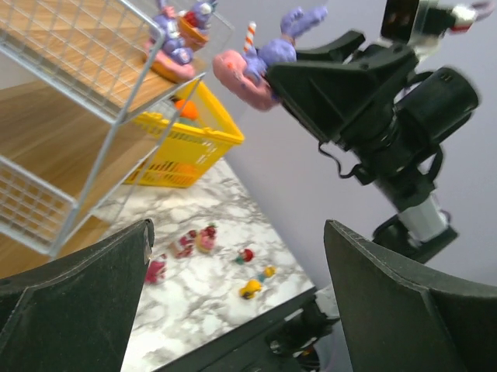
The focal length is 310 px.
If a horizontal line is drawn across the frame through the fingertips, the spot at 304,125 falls above it.
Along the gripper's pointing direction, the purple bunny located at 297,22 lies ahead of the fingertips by 18.2cm.
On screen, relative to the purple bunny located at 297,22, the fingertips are lower.
